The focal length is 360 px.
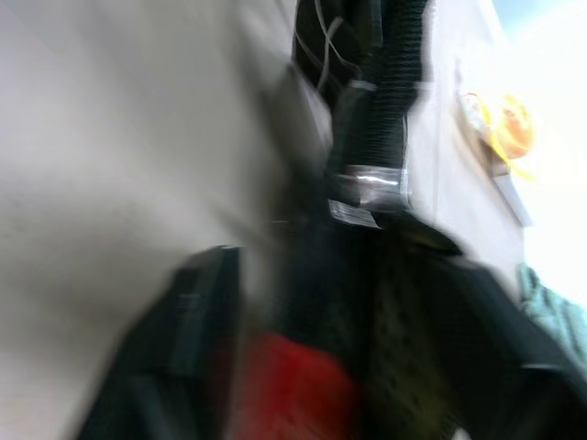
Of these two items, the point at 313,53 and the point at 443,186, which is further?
the point at 443,186

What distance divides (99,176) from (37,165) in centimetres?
1.9

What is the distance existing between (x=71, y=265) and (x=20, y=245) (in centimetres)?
1.5

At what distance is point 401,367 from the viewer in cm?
9.2

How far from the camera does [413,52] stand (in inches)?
4.03

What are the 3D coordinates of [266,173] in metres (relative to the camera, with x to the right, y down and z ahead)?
(-0.012, -0.024, 0.186)

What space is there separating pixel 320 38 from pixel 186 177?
8.6 centimetres

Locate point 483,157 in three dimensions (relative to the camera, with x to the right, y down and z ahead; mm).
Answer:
(270, -89, 499)

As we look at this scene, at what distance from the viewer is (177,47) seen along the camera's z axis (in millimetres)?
159

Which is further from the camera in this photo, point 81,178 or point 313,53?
point 313,53

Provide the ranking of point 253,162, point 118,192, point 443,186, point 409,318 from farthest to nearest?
point 443,186 → point 253,162 → point 118,192 → point 409,318

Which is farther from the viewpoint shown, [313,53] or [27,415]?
[313,53]

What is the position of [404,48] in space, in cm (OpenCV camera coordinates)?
(3.3, -4.9, 10.2)

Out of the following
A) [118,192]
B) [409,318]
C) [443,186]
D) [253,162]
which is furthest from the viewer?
[443,186]

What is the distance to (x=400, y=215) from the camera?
0.327 ft

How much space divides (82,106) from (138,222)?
0.147ft

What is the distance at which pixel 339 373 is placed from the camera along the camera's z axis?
9.7cm

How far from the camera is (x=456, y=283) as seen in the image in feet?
0.24

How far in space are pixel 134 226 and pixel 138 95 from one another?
0.05 metres

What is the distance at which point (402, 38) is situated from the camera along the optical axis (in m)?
0.10

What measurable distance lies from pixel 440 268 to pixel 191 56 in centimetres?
14.3

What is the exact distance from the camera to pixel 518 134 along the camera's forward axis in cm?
46.7

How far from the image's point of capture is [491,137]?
1.519ft
